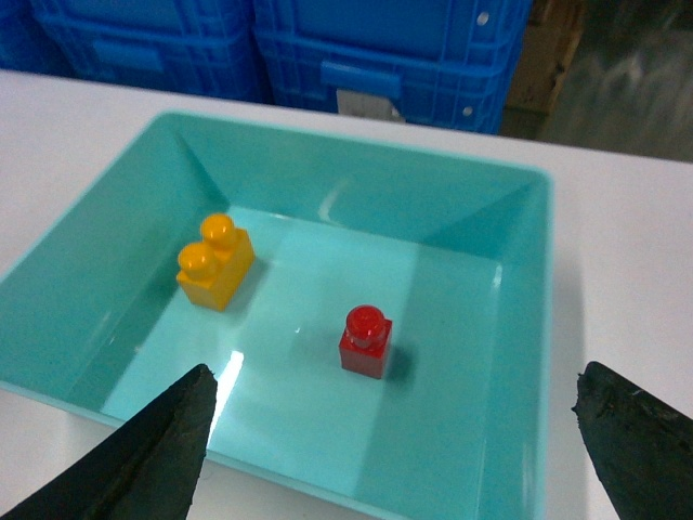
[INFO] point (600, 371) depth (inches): 4
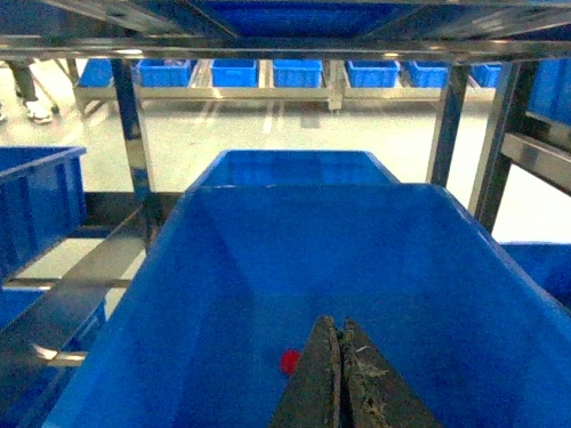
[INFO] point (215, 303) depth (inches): 24
